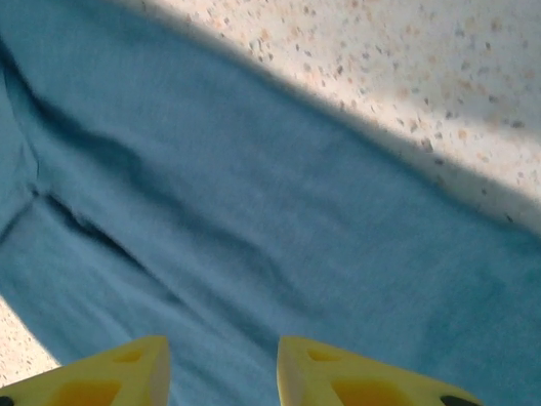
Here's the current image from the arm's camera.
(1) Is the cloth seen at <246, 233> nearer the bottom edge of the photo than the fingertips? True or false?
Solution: False.
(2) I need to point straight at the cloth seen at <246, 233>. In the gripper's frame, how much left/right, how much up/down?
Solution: Right by 1.2 cm, down by 2.5 cm.
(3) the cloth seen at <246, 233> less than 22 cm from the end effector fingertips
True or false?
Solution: True.
